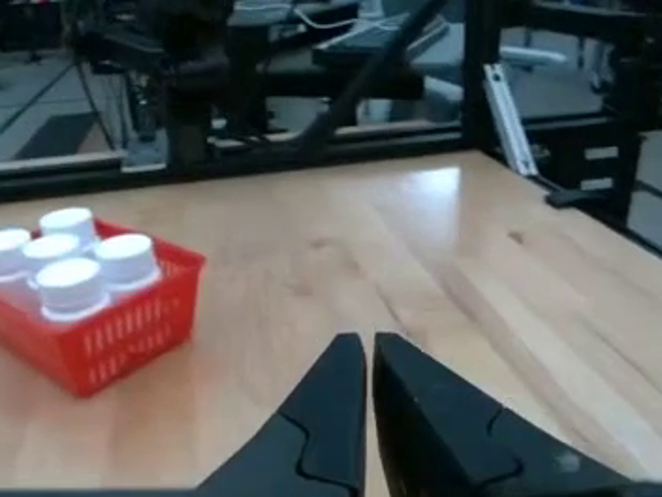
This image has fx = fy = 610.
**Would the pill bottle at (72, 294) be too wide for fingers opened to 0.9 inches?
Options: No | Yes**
Yes

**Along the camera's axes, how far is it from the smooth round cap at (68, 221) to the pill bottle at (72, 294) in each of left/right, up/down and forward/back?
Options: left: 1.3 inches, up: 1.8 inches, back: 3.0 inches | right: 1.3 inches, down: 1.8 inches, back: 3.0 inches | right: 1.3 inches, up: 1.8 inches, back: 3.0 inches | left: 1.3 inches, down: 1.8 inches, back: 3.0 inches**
right: 1.3 inches, down: 1.8 inches, back: 3.0 inches

